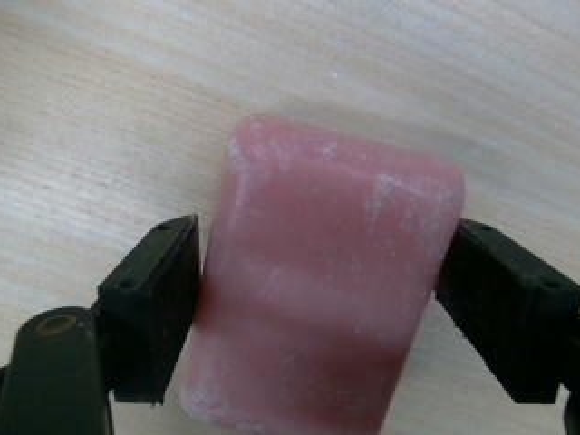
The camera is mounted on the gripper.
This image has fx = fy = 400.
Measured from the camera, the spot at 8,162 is 107 mm away.
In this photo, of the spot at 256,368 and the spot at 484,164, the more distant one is the spot at 484,164.
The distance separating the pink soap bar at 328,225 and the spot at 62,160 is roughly 80 mm.
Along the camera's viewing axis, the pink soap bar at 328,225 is 73 mm out.
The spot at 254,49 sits 100 mm from the camera.
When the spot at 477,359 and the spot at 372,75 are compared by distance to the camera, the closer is the spot at 372,75.
